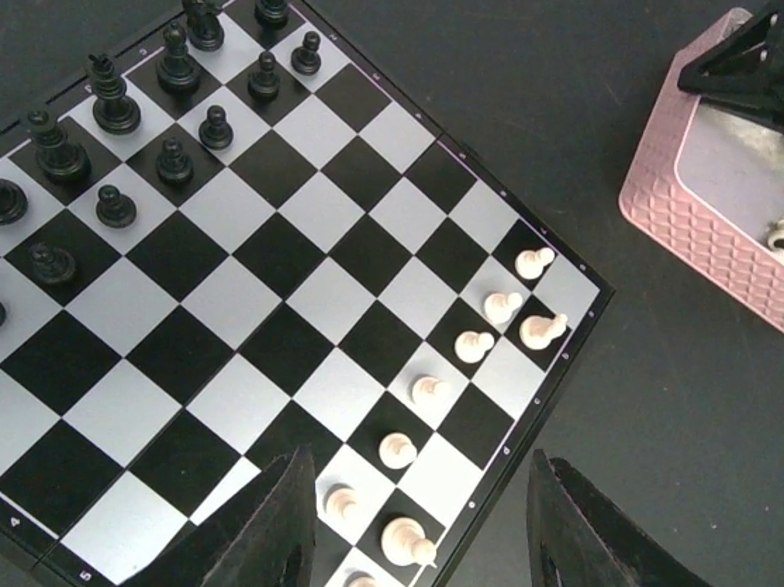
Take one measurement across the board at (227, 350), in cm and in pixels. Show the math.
Real size: about 27.3 cm
Endpoints: (29, 568), (435, 123)
Size in pixels = sqrt((435 - 29)^2 + (568 - 123)^2) = 602 px
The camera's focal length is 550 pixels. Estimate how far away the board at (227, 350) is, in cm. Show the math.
Depth = focal length * real size / size in pixels = 550 * 27.3 / 602 = 24.9 cm
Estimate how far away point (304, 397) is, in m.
0.25
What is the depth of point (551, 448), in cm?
30.3
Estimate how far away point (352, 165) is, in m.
0.29
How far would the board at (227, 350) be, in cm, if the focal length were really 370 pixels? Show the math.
Depth = focal length * real size / size in pixels = 370 * 27.3 / 602 = 16.8 cm
